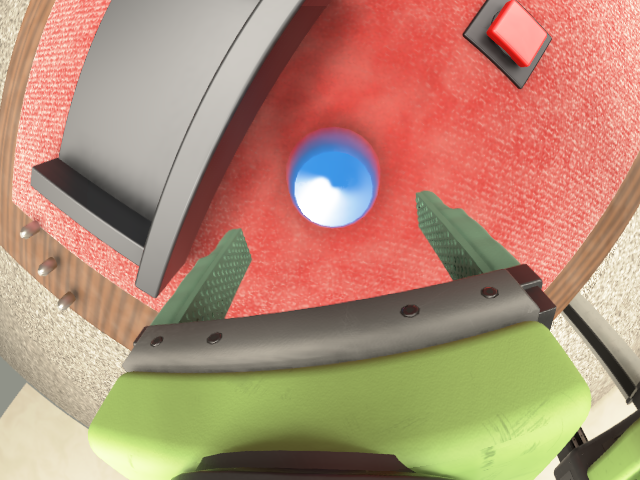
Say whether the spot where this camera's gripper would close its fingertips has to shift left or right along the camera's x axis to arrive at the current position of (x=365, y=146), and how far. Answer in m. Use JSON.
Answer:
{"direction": "right", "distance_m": 0.035}

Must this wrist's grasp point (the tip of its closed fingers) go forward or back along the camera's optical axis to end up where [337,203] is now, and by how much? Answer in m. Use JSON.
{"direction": "forward", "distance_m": 0.059}

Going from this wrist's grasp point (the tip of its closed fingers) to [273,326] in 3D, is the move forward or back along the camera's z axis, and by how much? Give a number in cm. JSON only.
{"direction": "back", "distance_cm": 11.2}

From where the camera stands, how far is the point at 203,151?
8.35 inches

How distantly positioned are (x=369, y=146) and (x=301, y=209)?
0.091 metres

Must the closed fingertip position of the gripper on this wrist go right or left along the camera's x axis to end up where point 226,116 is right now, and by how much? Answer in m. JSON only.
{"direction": "left", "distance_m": 0.075}

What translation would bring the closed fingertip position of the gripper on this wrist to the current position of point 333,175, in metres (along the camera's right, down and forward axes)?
(0.005, -0.044, 0.049)

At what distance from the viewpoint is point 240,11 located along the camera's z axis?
22.8cm

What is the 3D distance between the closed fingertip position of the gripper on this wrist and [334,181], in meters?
0.065

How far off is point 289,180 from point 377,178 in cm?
7.4

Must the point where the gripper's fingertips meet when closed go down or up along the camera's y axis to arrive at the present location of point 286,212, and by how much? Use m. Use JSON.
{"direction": "up", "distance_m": 0.022}

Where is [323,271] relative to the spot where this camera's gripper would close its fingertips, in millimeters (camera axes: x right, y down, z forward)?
(-2, 45, 168)

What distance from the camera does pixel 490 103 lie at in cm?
26.0

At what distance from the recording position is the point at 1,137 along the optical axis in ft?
0.932

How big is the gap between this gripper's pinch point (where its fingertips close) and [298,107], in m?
0.155

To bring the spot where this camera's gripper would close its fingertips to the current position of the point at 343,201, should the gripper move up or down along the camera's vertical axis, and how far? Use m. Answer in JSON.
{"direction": "up", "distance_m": 0.024}

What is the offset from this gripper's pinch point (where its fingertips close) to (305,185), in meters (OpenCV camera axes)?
(-0.018, -0.036, 0.053)

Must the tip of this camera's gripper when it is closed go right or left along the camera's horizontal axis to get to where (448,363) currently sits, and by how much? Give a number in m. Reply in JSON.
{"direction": "right", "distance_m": 0.018}

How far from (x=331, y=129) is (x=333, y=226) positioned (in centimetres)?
9.3

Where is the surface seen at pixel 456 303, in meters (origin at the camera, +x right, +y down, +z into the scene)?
(0.032, 0.015, 0.064)
